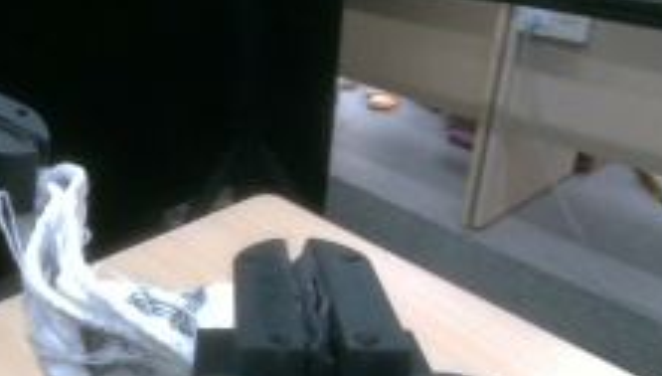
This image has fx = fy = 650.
Question: Work out how far the surface at x=618, y=91 is from the camera's viewpoint. Measure in m.
Answer: 1.64

Question: What's the z-distance of the surface at x=410, y=1 from the camera? Measure in m.
Answer: 1.90

Question: What's the camera depth reading for the surface at x=141, y=237? Measure in m.
Answer: 1.53

Question: Do you think the surface at x=657, y=189 or the surface at x=105, y=320 is closer to the camera?
Answer: surface at x=105, y=320

Question: How far does the camera sit from the surface at x=609, y=168? Measure in m.
Answer: 2.38

Question: Give me the direct distance from the surface at x=105, y=320 to the surface at x=609, y=168. Measure in m.
Answer: 2.46

Question: Using depth, how far is the surface at x=263, y=16 from the surface at x=657, y=189? Measure in m.
Answer: 1.45

